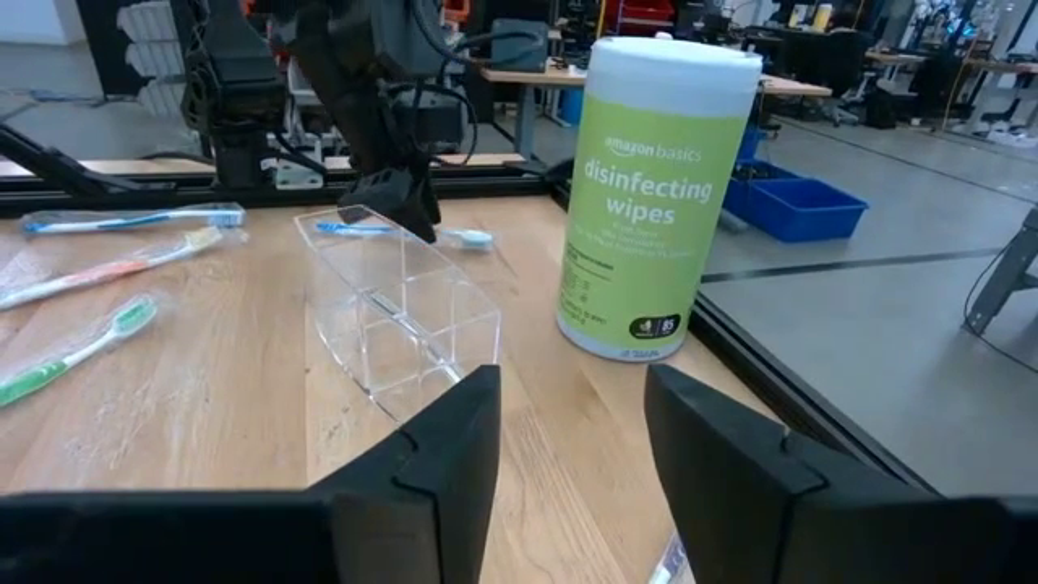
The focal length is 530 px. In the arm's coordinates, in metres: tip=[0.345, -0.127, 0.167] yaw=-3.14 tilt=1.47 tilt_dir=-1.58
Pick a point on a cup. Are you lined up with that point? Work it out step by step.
Cup: at (403, 309)
Where the gripper would land, going straight down: below the picture
Gap right in the picture ≈ -0.097 m
Gap up in the picture ≈ 0.286 m
Picture right, in the arm's axes = (cos(yaw), sin(yaw)) = (cos(-3.14), sin(-3.14)) = (-1.000, -0.002)
Picture up, in the arm's axes = (-sin(yaw), cos(yaw)) = (0.002, -1.000)
Move = gap right * picture right + gap up * picture up = -0.097 * (-1.000, -0.002) + 0.286 * (0.002, -1.000) = (0.098, -0.286) m
Goal = tip + move = (0.345, -0.127) + (0.098, -0.286) = (0.443, -0.413) m
Length of the move = sqrt(0.098^2 + (-0.286)^2) = 0.302 m
Lined up (within 0.02 m)? 0.302 >= 0.02, so no
